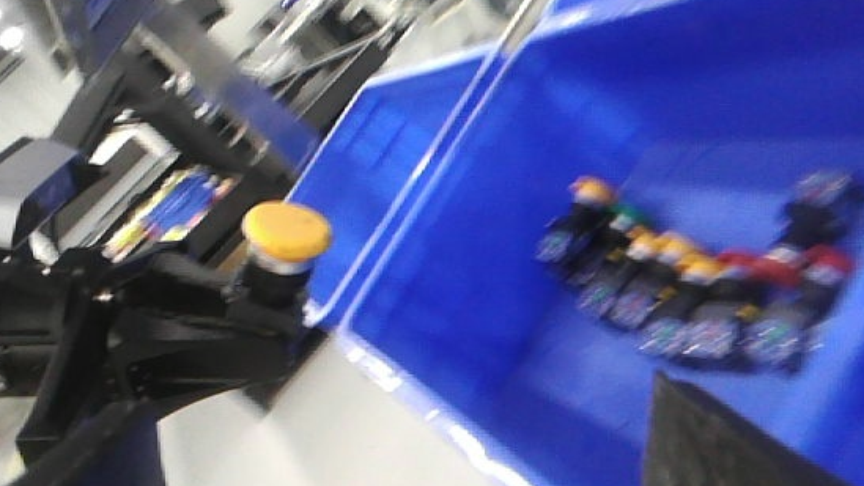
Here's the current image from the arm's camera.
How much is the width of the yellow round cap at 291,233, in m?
0.037 metres

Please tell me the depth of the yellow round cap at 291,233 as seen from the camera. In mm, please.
325 millimetres

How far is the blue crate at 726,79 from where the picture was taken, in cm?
55.3 centimetres

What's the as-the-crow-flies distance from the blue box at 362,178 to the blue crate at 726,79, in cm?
63.3 centimetres

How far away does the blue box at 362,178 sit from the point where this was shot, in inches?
44.1 inches

